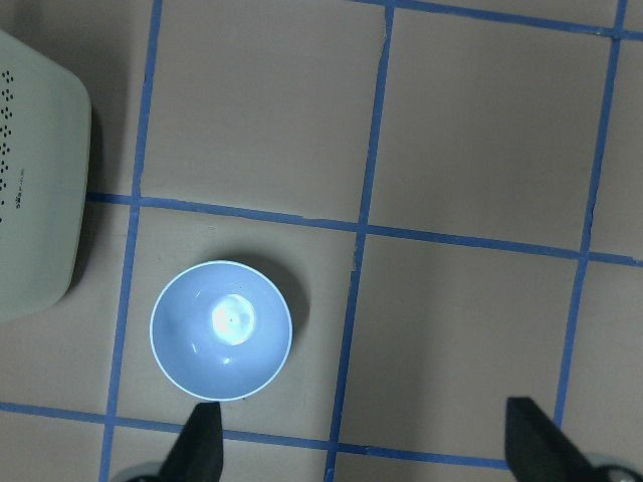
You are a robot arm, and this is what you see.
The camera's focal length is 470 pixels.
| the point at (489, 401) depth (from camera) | 507 mm |
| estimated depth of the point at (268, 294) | 474 mm |
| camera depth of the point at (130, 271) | 497 mm |
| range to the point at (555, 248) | 501 mm |
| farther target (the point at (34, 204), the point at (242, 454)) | The point at (242, 454) |
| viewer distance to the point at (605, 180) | 499 mm |
